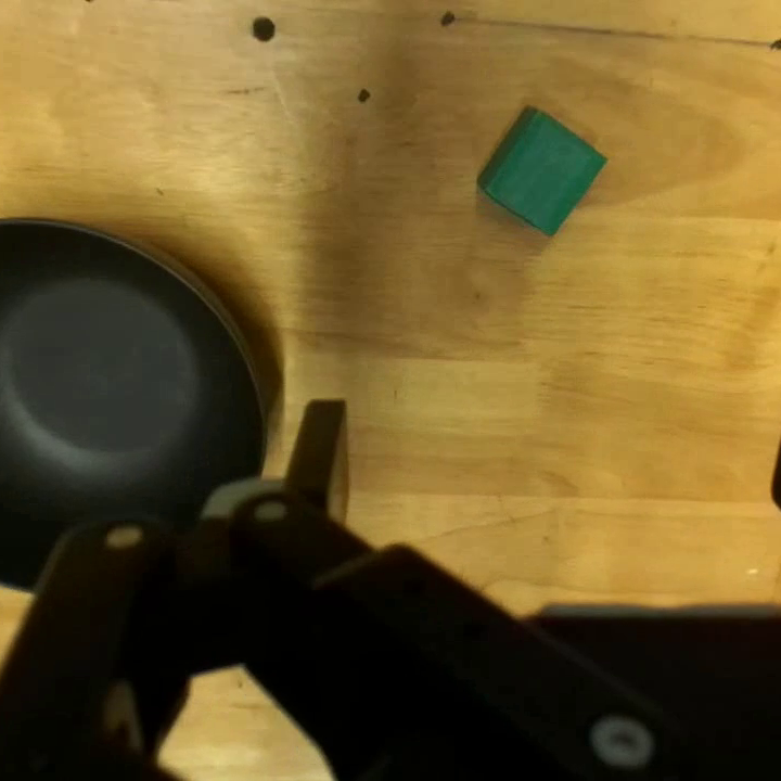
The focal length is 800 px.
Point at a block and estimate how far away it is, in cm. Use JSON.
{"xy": [542, 169], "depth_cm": 34.1}
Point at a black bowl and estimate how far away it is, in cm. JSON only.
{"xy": [51, 405], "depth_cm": 39.3}
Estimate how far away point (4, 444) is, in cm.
39.1
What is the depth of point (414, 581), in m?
0.089
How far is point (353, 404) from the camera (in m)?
0.400
